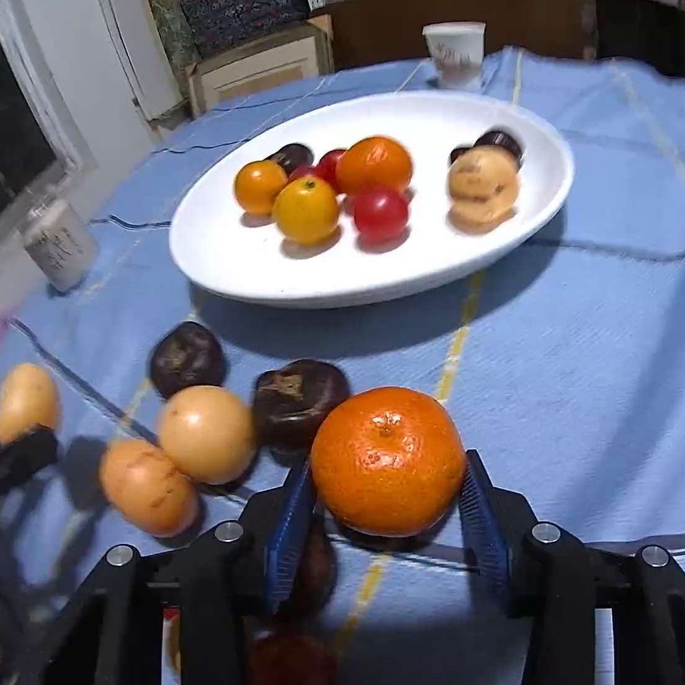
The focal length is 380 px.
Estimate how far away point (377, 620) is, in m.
0.11
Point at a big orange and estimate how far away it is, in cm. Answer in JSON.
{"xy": [388, 460], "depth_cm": 9.9}
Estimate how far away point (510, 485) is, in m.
0.12
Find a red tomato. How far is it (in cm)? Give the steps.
Location: (378, 210)
Edge pixels: (354, 222), (408, 204)
Apparent span = √((408 - 354)² + (222 - 204)²) = 57 px
Actual span ≈ 2.9 cm
Depth = focal length × actual span / apparent span = 380 × 2.9 / 57 = 19.3 cm
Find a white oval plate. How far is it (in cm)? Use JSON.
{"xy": [240, 260], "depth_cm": 20.9}
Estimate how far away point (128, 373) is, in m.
0.19
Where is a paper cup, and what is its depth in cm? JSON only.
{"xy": [454, 45], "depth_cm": 31.2}
